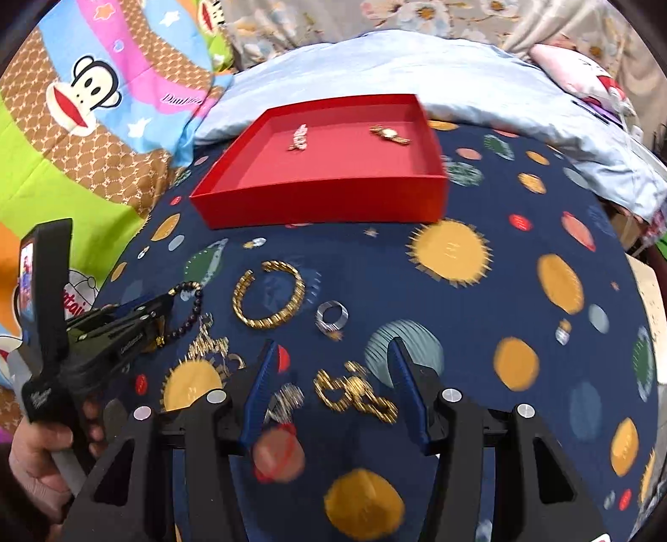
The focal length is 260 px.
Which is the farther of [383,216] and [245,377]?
[383,216]

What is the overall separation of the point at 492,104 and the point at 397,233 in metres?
0.342

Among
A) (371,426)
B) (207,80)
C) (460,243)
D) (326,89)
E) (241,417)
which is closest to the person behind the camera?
(241,417)

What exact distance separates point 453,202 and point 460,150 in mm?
117

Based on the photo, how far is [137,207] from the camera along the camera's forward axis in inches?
13.23

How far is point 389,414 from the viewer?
0.140m

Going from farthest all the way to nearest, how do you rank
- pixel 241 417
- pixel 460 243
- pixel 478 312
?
1. pixel 460 243
2. pixel 478 312
3. pixel 241 417

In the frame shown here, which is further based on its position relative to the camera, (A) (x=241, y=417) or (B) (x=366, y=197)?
(B) (x=366, y=197)

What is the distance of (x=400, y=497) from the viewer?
10.6 cm

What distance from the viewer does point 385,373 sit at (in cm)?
15.6

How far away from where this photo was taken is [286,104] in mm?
394

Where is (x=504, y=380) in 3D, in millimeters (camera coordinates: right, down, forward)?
(112, 70, 134)

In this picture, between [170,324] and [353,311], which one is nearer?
[353,311]

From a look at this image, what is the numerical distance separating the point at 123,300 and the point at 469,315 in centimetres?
35.6

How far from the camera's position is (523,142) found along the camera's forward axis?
0.295 meters

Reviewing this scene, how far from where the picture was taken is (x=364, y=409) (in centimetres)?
14.5

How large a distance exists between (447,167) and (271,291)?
234 mm

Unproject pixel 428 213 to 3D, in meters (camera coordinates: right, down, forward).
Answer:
(0.080, -0.049, 0.209)

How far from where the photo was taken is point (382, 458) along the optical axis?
0.124m

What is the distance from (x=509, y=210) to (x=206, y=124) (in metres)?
0.532

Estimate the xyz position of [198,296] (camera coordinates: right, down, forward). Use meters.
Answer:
(-0.124, 0.023, 0.219)

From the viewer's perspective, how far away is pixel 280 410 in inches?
5.99

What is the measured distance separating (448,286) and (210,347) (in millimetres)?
191
